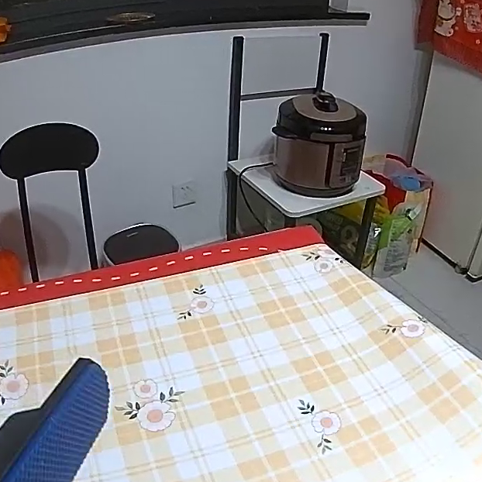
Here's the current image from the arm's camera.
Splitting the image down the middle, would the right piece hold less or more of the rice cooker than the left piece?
More.

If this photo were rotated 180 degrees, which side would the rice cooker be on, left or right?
Left.

